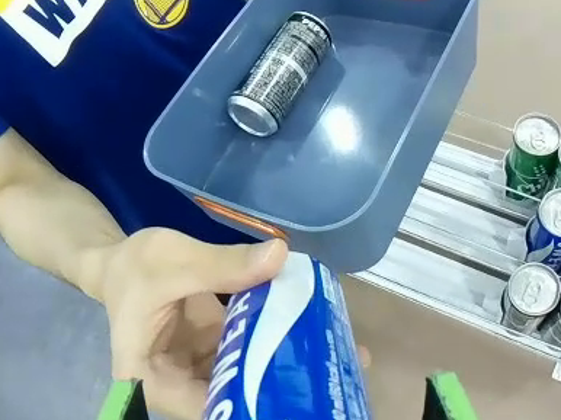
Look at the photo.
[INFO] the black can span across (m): 0.05
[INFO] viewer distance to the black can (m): 0.44
